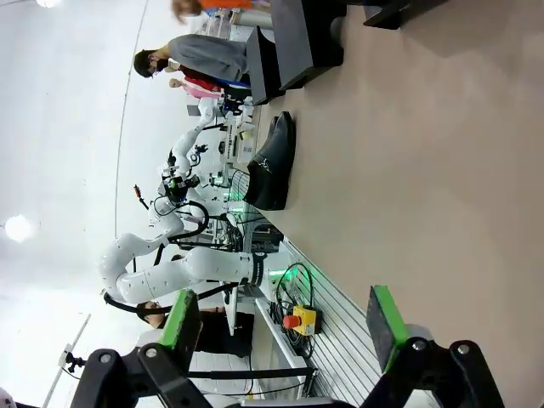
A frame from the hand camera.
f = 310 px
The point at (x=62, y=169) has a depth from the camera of 4.429m.
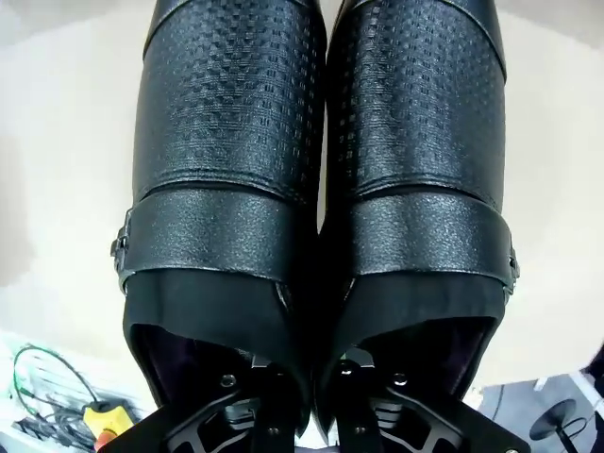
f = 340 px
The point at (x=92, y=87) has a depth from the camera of 0.214m.
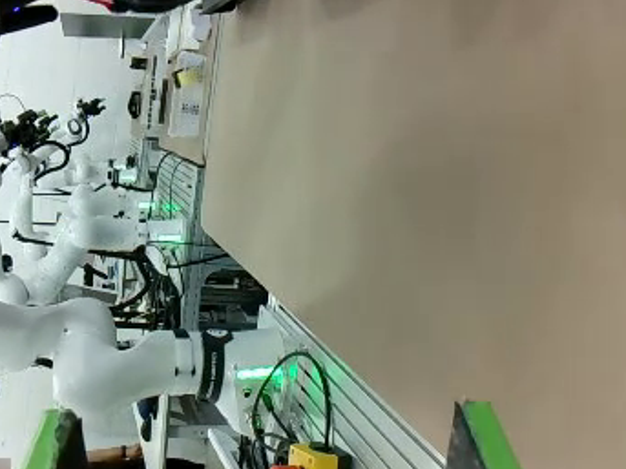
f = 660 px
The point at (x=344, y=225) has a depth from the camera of 0.624m.
